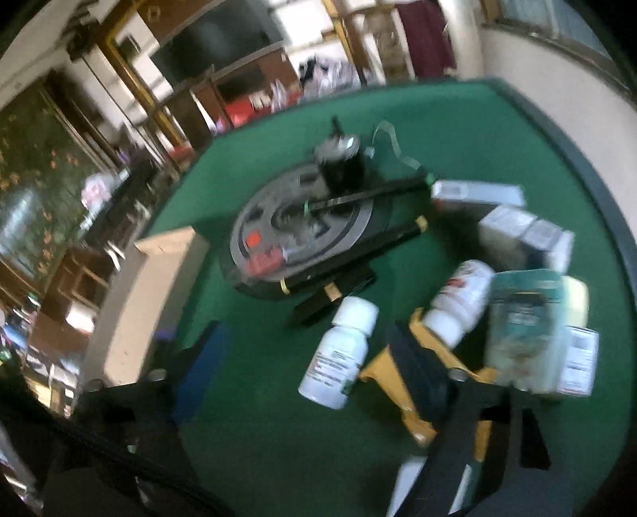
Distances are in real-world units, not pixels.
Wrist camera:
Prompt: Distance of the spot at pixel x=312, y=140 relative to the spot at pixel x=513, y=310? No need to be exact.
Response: 0.40 meters

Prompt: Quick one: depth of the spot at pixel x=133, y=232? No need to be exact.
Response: 2.07 meters

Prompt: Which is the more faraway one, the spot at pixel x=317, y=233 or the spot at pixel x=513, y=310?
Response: The spot at pixel x=317, y=233

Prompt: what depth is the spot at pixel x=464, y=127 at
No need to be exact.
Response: 0.27 meters

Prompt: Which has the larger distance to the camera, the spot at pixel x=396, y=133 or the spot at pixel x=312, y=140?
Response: The spot at pixel x=312, y=140

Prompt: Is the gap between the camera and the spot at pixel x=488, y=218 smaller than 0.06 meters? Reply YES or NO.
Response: NO

